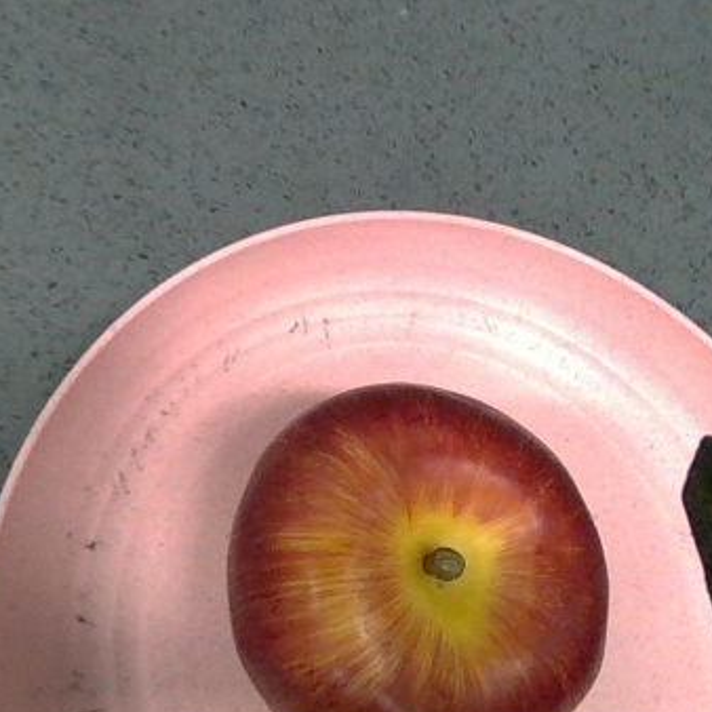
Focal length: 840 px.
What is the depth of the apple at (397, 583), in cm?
16.3
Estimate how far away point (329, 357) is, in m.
0.243
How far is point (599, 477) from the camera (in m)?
0.239
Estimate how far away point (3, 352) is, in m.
0.245
